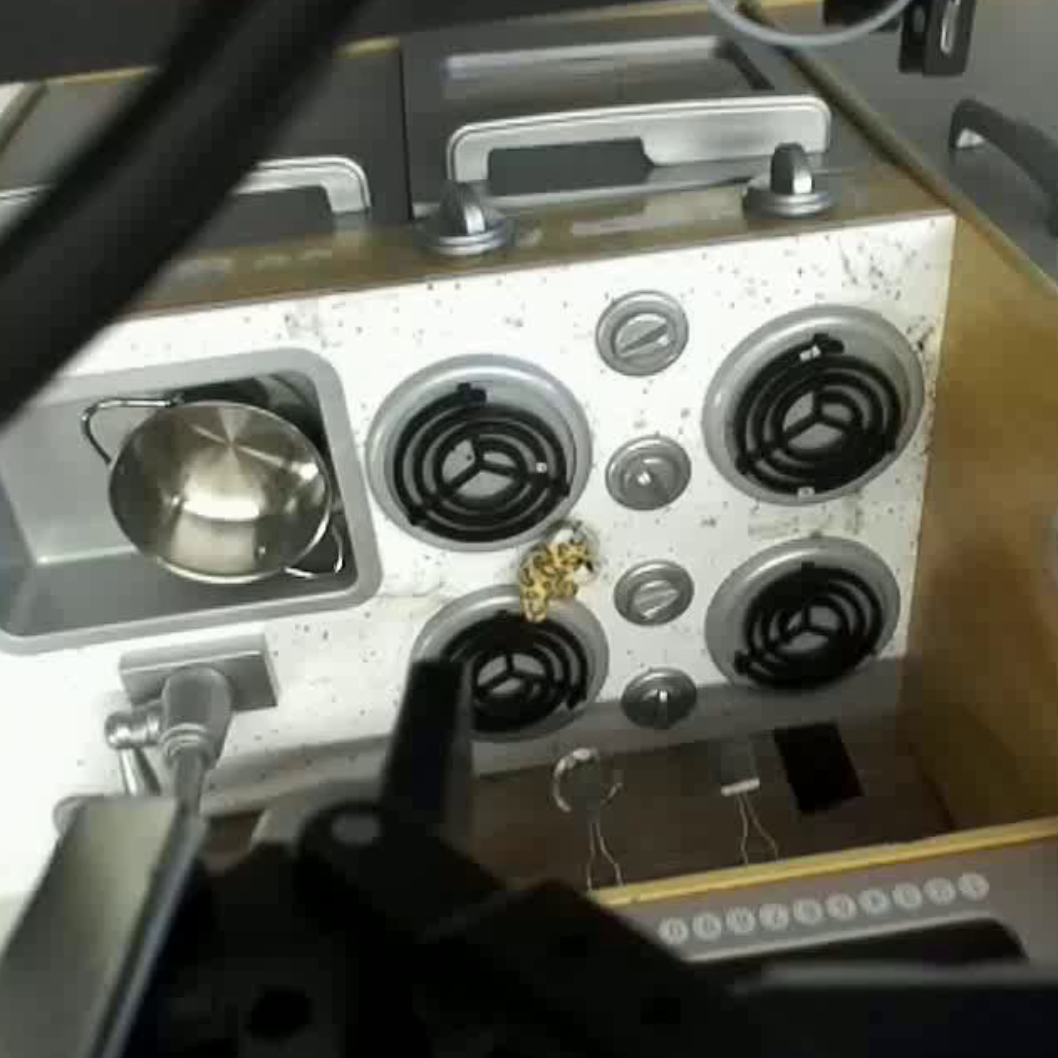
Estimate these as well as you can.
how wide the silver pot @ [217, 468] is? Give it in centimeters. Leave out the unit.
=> 12.9
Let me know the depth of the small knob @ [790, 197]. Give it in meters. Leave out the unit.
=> 0.669
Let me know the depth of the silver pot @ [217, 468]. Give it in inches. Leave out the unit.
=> 28.5
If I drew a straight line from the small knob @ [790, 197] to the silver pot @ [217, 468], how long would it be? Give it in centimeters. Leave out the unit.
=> 36.3
